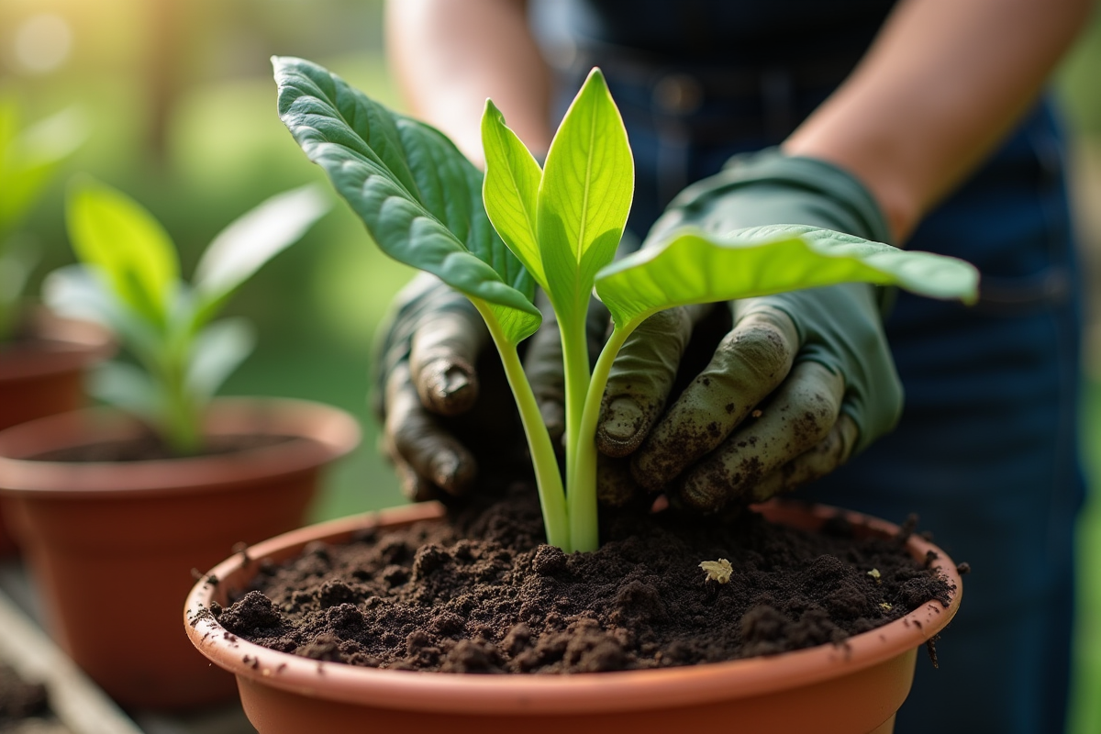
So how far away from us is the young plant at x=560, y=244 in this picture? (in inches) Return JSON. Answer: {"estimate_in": 22}
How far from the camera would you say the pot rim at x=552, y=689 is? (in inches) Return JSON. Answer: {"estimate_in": 18}
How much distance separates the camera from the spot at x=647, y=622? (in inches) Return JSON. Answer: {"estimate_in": 21}
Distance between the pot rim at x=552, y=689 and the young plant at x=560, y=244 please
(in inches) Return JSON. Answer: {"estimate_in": 7}
